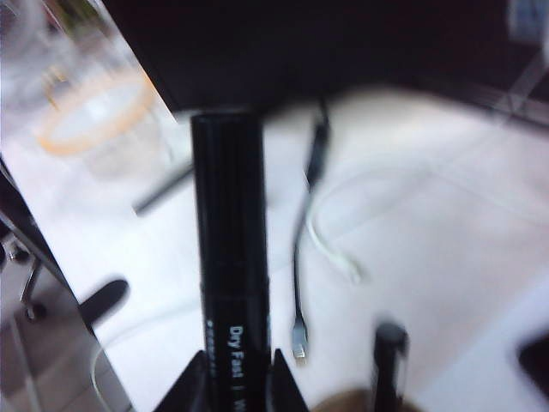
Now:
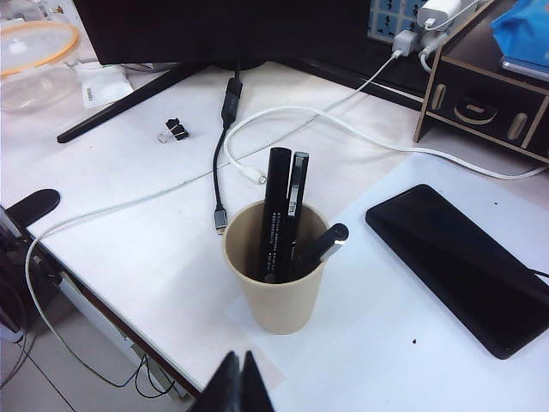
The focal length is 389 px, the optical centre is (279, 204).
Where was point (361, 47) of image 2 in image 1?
[498, 69]
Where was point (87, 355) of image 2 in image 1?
hidden
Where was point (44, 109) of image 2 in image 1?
[128, 173]
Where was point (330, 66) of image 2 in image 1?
[452, 91]
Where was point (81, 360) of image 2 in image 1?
hidden
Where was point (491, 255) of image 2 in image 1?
out of view
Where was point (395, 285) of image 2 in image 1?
out of view
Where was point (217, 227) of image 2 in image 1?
[295, 357]
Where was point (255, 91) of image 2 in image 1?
[349, 132]
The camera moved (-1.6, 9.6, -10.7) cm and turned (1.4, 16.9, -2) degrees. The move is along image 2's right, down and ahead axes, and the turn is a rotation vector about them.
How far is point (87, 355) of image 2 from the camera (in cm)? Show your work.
In image 1: hidden, so can't triangulate
Estimated depth ≈ 110.0 cm
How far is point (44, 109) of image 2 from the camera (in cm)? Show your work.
In image 1: (128, 173)
Lens distortion: small
Corrected for the turn = (128, 173) rotated by (-1.4, -16.9, 2) degrees = (-24, 169)
Parallax in x = -24 − 44 = -68 px
Pixels from centre = -24 − 279 = -303 px
Depth = (focal length × move right − pixels from centre × move ahead) ÷ parallax = (389 × (-1.6) − (-303) × (-10.7)) ÷ (-68) = (-622.4 − 3242.1) ÷ (-68) = -3864.5 ÷ (-68) = 56.8 cm
